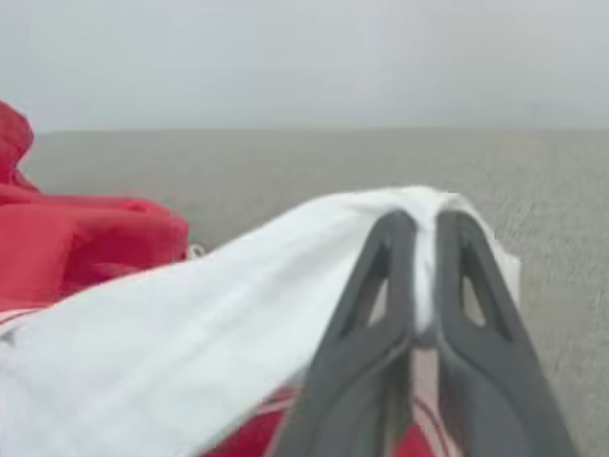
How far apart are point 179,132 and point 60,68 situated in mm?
319

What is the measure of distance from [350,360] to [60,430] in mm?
85

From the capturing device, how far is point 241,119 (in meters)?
0.705

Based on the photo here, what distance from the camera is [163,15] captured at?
2.188 feet

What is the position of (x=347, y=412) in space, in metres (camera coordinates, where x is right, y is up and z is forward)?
(0.004, -0.018, 0.072)

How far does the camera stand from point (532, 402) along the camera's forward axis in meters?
0.068

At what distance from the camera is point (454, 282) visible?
88mm

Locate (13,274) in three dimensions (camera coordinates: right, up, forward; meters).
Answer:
(-0.097, -0.015, 0.266)

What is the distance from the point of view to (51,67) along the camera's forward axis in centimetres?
78.3

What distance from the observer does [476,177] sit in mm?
355

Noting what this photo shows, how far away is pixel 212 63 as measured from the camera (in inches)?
26.62

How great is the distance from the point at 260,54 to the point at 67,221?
0.392 m

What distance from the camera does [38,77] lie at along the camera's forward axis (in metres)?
0.805

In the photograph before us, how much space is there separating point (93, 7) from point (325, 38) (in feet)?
0.793

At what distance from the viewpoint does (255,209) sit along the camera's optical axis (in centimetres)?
38.6

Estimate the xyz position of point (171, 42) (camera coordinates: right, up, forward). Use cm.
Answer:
(-12.2, 17.3, 68.3)
